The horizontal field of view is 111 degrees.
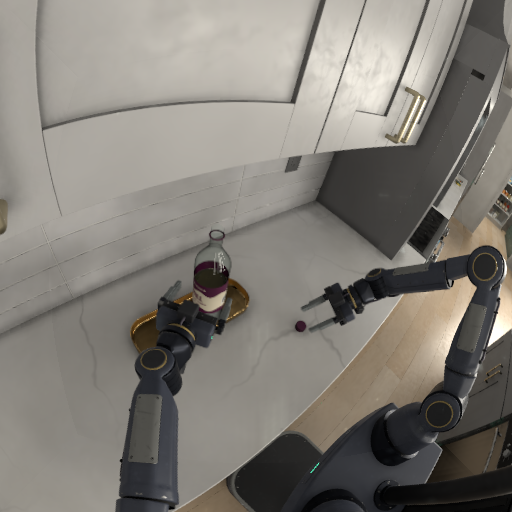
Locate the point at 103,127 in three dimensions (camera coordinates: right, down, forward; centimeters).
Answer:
(-12.9, -10.9, 17.9)

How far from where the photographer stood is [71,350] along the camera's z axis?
1.802ft

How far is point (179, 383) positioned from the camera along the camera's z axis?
37.9cm

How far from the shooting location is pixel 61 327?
581mm

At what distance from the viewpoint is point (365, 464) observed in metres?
0.475

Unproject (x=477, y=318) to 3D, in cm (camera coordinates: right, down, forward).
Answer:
(46.4, 13.1, 40.6)

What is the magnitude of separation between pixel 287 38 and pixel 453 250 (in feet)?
14.120

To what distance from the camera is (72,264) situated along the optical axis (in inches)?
22.99

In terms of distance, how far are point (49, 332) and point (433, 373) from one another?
254.5cm

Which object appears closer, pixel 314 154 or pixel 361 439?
pixel 361 439

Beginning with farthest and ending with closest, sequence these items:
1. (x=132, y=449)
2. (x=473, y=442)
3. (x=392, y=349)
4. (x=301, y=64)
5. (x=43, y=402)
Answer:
(x=392, y=349)
(x=473, y=442)
(x=43, y=402)
(x=301, y=64)
(x=132, y=449)

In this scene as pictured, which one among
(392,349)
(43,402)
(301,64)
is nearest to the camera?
(301,64)

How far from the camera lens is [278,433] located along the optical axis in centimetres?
53.6

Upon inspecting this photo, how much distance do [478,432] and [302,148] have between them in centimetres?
189.3

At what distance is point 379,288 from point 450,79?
31.68 inches

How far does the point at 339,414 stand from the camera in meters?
1.441

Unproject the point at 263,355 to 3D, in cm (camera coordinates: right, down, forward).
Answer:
(2.0, 27.0, 68.2)

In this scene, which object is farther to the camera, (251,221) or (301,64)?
(251,221)

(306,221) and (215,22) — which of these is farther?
(306,221)

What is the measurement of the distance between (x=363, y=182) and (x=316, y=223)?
0.940 feet

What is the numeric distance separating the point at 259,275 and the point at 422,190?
726mm

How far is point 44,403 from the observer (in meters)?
0.429

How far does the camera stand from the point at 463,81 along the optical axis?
576mm
